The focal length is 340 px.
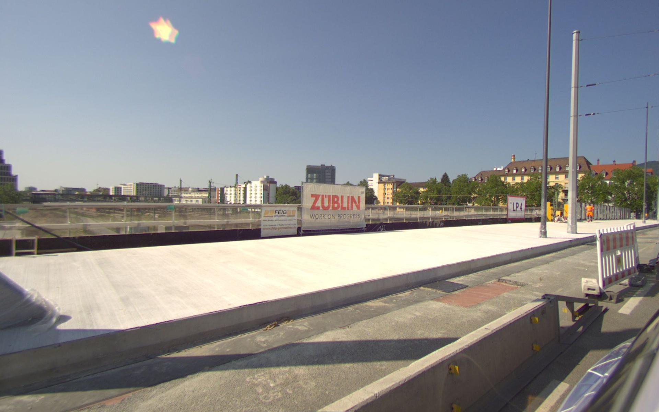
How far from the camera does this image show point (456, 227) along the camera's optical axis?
16.7 metres

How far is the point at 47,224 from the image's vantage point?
7877mm

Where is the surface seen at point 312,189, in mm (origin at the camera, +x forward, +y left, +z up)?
(12796, 459, 469)

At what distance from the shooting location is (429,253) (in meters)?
8.84

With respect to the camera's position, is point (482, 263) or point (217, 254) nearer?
point (217, 254)

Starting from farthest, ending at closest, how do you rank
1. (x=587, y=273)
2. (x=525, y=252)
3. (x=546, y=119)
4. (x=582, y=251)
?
(x=546, y=119) > (x=582, y=251) > (x=525, y=252) > (x=587, y=273)

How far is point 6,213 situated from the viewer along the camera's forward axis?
742cm

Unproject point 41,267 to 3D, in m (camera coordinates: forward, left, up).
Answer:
(5.99, 5.00, -1.11)

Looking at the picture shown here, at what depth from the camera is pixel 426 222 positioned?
17.8m

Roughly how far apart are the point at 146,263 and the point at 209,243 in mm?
2710

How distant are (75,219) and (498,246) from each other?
11.5 m

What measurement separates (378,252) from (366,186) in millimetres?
6158

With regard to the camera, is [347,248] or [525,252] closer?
[347,248]

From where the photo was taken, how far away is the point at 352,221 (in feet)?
46.5

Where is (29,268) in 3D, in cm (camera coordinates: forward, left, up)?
(590, 511, -111)

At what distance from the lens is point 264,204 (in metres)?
11.6

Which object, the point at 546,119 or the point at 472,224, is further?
the point at 472,224

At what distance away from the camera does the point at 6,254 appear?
292 inches

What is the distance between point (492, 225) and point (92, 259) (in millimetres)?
19268

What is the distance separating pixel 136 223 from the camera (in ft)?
29.7

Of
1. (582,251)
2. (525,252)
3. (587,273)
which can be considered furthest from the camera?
(582,251)

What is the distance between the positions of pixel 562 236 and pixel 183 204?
14.9 meters

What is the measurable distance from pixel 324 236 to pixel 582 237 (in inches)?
448
